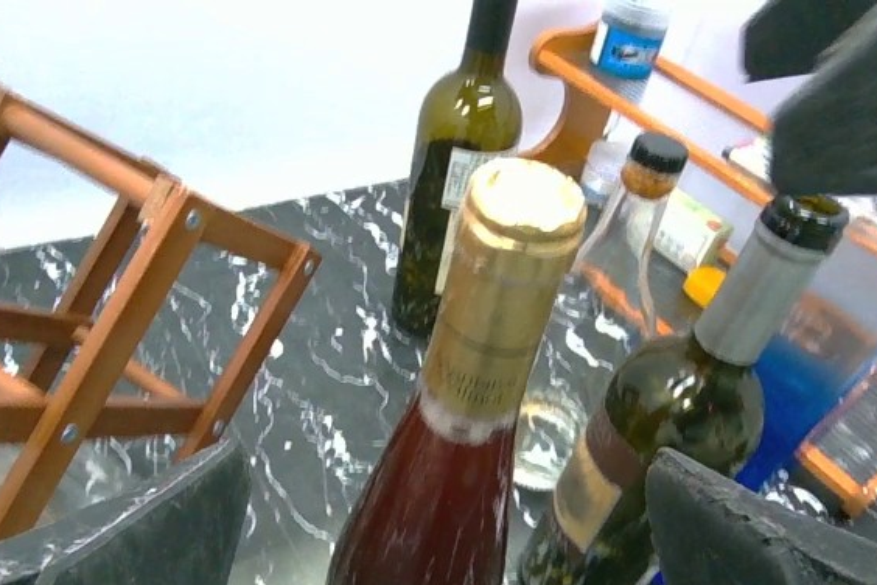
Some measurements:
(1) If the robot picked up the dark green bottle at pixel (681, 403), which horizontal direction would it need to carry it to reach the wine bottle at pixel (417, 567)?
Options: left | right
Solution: left
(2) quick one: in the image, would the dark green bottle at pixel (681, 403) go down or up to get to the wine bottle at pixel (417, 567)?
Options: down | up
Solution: down
